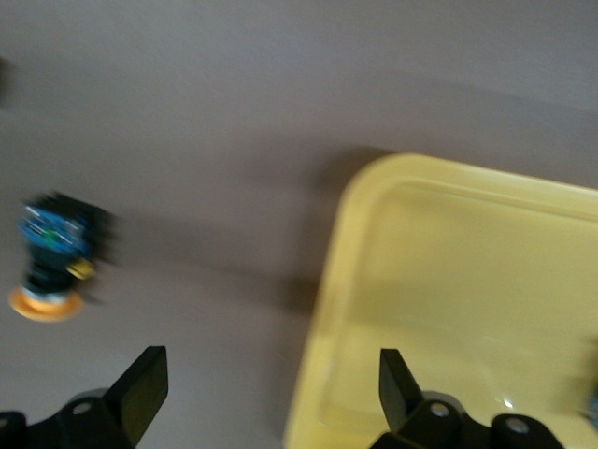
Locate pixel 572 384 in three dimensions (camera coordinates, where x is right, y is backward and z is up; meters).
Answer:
(0.216, -0.285, -0.126)

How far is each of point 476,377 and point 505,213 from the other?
0.137 metres

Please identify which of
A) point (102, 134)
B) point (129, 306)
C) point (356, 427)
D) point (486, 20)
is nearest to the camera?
point (486, 20)

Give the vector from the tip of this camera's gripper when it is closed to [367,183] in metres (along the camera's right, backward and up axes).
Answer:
(0.048, -0.042, 0.084)

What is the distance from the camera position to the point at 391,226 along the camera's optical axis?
0.791 feet

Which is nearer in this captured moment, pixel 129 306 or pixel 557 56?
pixel 557 56

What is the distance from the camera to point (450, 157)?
225mm

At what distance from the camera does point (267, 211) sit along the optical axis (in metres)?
0.242

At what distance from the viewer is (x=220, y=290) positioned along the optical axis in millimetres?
264

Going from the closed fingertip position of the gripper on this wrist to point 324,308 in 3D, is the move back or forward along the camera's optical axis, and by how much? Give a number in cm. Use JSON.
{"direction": "forward", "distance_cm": 7.5}

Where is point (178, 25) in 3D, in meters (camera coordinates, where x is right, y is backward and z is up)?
(-0.070, -0.205, 0.114)

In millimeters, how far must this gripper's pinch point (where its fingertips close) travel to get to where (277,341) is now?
118

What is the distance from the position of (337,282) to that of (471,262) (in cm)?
9.7

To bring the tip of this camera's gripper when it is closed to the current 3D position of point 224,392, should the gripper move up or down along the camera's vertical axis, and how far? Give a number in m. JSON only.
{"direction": "down", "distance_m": 0.078}

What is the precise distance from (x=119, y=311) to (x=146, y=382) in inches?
6.57

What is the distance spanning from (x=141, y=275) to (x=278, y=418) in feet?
0.546

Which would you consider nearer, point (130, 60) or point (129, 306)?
point (130, 60)

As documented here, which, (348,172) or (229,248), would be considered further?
(229,248)

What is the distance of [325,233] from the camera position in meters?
0.246

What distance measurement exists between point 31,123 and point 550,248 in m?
0.351

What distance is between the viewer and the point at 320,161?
229 millimetres

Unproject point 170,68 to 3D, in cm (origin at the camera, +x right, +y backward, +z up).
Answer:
(-7.8, -21.3, 9.3)

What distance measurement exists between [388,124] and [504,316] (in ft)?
0.547

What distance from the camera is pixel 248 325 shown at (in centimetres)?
27.4

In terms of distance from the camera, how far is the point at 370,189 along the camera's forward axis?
0.207 m

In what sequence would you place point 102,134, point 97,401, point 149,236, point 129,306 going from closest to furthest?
point 97,401, point 102,134, point 149,236, point 129,306

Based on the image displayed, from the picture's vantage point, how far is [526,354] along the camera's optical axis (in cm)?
27.6
